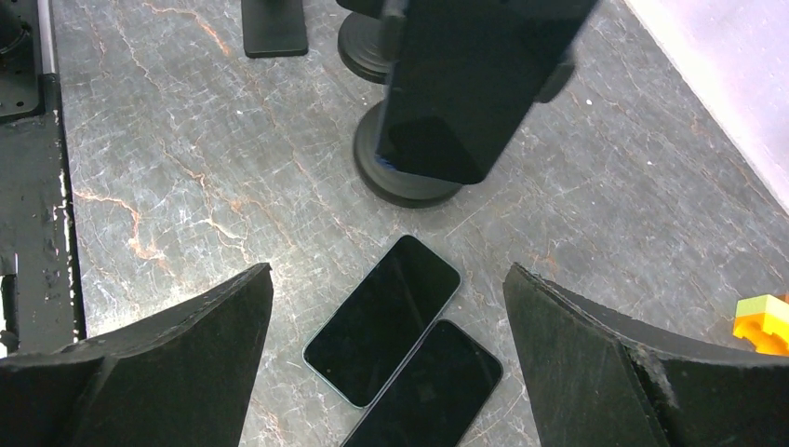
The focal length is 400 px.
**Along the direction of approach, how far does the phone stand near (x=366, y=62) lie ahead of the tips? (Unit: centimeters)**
around 33.7 centimeters

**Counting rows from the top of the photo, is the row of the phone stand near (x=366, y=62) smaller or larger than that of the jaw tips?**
smaller

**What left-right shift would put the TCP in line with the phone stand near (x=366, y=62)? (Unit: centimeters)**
left: 2.8 centimeters

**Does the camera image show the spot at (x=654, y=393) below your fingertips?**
yes

